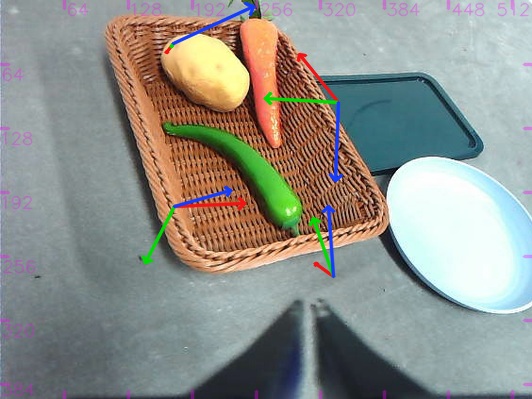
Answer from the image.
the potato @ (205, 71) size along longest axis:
0.089 m.
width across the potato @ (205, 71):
0.063 m.
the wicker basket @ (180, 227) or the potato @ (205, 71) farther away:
The potato.
